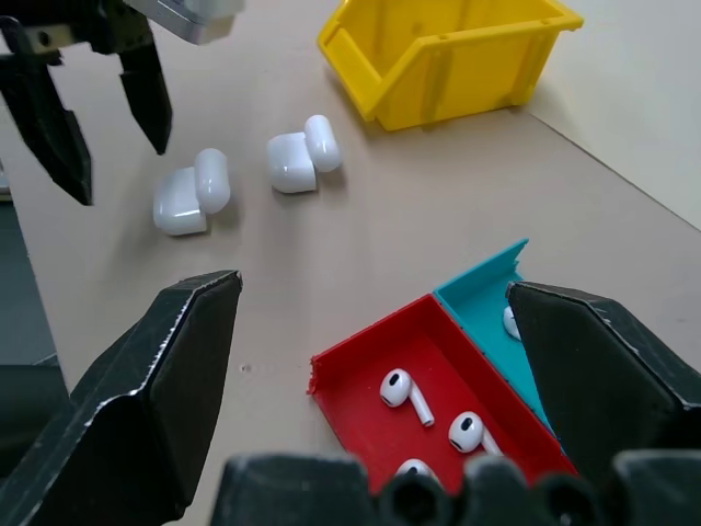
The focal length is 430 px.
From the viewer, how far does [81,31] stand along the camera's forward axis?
0.211 metres

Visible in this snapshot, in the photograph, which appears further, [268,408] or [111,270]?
[111,270]

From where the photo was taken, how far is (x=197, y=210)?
264 millimetres

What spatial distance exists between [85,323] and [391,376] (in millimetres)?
166

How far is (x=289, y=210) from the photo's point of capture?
286 millimetres

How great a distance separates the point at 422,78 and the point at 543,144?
11.1 centimetres

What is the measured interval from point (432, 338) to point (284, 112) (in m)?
0.226

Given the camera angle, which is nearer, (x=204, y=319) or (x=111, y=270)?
(x=204, y=319)

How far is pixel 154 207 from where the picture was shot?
268 mm

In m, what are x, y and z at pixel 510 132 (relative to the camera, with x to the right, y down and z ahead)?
(0.132, -0.103, 0.341)

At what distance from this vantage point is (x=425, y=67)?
296 millimetres

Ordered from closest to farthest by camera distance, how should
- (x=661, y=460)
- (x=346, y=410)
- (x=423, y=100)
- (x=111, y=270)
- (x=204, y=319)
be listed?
1. (x=661, y=460)
2. (x=204, y=319)
3. (x=346, y=410)
4. (x=111, y=270)
5. (x=423, y=100)

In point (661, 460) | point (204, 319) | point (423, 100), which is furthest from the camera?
point (423, 100)

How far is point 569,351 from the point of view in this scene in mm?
78

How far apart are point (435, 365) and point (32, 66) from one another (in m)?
0.231

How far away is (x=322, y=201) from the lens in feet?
0.960

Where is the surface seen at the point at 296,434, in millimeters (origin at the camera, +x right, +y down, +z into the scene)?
(-22, 79, 199)

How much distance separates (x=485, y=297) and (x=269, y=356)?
12.3 cm

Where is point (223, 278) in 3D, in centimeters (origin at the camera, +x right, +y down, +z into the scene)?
(-2.6, 0.4, 9.3)

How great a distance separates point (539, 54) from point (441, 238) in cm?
17.4

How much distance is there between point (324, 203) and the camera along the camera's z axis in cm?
29.1

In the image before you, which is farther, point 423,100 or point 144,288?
point 423,100

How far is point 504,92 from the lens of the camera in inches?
13.63
